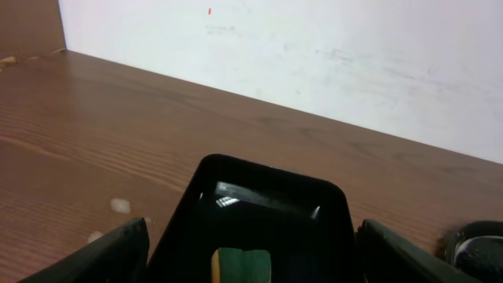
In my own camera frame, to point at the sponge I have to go down.
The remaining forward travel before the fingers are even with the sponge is 8.7 centimetres.
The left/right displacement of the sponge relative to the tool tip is 1.0 centimetres to the left.
